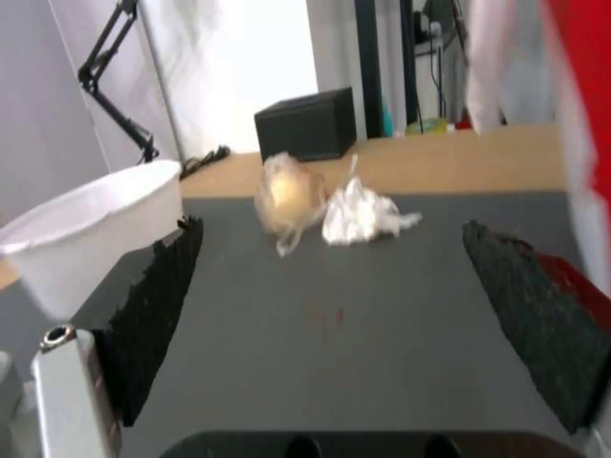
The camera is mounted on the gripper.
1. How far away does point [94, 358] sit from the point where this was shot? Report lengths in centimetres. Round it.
7
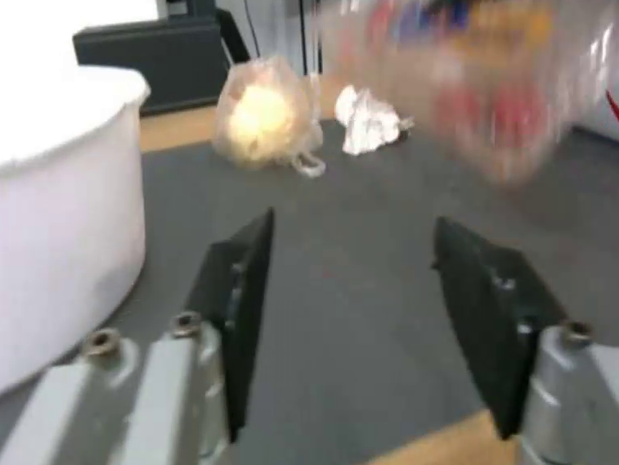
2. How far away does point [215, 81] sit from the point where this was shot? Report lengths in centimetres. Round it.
63
